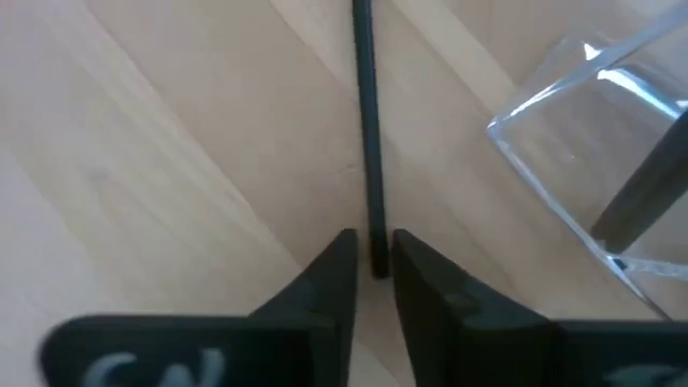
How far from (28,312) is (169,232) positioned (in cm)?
4.5

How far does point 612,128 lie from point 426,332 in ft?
0.280

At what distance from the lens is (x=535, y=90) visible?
10.6 cm

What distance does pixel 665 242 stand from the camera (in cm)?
9.9

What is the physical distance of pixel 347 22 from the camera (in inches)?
4.18

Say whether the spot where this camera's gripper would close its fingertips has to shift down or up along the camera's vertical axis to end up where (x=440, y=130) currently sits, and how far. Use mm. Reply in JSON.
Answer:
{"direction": "up", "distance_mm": 37}

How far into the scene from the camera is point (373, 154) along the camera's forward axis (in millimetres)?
102

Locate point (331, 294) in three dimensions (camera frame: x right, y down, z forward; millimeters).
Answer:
(-2, 19, 67)

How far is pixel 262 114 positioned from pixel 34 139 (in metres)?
0.067

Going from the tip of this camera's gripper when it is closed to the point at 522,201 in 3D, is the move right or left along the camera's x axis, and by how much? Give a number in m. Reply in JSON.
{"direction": "right", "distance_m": 0.043}

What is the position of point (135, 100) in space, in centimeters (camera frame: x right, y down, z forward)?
(-6.1, -2.8, 10.3)

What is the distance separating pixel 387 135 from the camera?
10.4 cm

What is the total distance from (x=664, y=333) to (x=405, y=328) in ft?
0.200

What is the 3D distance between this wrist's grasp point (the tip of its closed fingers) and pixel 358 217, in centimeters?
1.5

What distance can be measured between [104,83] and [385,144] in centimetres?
8.5

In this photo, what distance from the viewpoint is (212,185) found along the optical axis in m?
0.102

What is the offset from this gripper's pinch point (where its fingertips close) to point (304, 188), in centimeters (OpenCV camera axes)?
(-2.1, -2.0, -0.7)

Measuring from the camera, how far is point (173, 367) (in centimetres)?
3.6

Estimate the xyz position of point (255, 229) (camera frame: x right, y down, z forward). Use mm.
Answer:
(-25, 10, 101)

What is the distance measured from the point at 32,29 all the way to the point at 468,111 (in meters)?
0.132

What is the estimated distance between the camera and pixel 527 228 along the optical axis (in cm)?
10.3

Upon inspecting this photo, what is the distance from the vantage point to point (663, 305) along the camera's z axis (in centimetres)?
10.2
